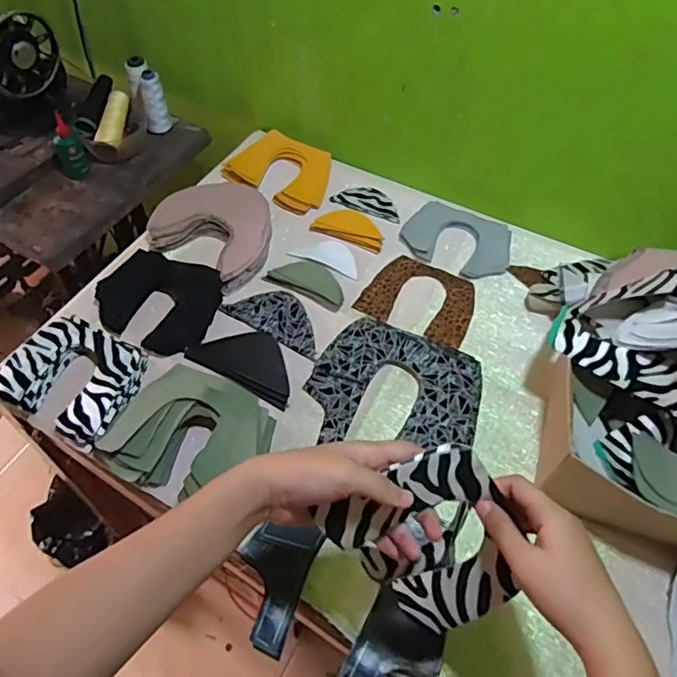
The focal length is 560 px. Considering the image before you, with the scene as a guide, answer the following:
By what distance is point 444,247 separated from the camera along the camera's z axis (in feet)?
2.736

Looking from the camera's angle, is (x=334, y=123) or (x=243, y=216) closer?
(x=243, y=216)

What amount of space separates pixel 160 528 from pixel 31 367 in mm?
382

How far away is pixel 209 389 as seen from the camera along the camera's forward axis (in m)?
0.652

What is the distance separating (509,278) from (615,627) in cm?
50.3

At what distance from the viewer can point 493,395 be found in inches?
28.17

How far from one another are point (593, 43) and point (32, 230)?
81.9 cm

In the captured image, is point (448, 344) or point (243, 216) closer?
point (448, 344)

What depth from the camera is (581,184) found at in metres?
0.783

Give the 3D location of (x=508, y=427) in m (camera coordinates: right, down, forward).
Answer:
(0.192, 0.096, 0.690)

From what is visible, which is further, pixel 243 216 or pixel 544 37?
pixel 243 216

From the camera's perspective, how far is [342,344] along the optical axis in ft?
2.377

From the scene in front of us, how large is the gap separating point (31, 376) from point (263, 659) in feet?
2.597

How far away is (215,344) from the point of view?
28.85 inches

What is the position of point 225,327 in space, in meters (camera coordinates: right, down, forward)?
(-0.153, -0.020, 0.748)

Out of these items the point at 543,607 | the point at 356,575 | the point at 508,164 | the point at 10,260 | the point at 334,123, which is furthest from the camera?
the point at 10,260

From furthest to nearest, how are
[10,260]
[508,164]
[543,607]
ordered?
[10,260]
[508,164]
[543,607]

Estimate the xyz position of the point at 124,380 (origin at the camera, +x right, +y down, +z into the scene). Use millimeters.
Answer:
(-259, 45, 670)

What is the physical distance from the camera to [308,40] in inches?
31.55

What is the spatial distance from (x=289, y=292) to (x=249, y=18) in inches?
17.37

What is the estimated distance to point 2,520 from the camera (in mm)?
1364

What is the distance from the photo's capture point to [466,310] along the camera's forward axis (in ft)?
2.552

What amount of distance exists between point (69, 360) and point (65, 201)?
32.8 cm
